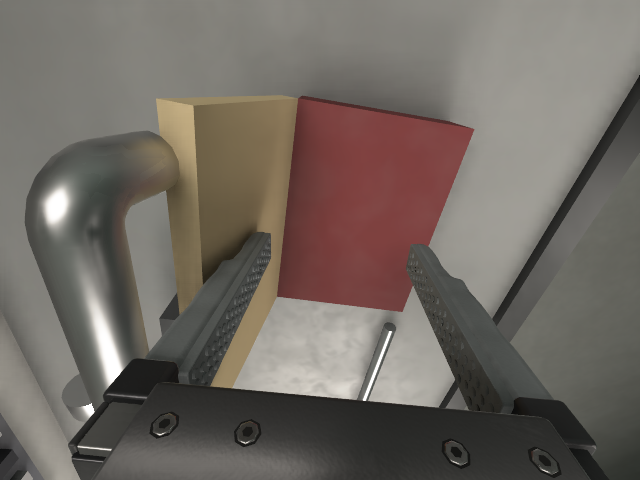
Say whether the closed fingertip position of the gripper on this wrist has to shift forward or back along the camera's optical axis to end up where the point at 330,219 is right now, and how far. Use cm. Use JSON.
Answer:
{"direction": "forward", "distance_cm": 7.6}

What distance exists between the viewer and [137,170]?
78 millimetres

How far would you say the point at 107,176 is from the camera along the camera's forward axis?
0.07m

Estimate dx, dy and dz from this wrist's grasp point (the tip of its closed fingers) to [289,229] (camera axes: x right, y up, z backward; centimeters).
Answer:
(-3.8, 1.6, -8.1)

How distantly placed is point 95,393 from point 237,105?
0.371 feet

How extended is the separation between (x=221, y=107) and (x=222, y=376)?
148 millimetres

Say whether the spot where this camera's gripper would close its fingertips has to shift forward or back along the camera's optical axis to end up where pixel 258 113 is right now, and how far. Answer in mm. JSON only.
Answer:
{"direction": "back", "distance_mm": 32}

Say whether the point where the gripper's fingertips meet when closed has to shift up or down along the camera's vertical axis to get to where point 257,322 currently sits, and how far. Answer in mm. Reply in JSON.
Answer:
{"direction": "down", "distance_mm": 59}

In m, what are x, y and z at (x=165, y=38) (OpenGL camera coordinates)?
(-0.122, 0.159, -0.225)

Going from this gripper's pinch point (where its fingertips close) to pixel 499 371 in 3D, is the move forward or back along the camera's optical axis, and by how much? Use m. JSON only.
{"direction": "back", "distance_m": 0.088}

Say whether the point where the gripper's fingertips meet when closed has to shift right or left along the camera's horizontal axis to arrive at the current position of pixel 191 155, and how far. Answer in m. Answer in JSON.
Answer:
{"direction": "left", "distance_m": 0.053}

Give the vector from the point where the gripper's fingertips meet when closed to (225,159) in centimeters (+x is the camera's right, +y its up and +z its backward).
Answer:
(-4.9, 3.8, 5.5)

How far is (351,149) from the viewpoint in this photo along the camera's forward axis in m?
0.22

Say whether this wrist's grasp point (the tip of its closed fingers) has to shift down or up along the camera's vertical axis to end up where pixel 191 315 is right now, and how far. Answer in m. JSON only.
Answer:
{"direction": "down", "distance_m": 0.018}

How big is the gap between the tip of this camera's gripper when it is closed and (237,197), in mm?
66

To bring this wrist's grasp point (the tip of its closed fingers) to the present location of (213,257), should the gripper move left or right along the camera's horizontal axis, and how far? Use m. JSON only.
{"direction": "left", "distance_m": 0.057}

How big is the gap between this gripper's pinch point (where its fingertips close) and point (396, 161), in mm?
97

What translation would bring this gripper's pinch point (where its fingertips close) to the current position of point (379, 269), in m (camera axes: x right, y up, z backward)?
(0.045, -0.021, -0.101)

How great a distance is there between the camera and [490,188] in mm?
284

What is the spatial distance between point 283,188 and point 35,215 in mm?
158
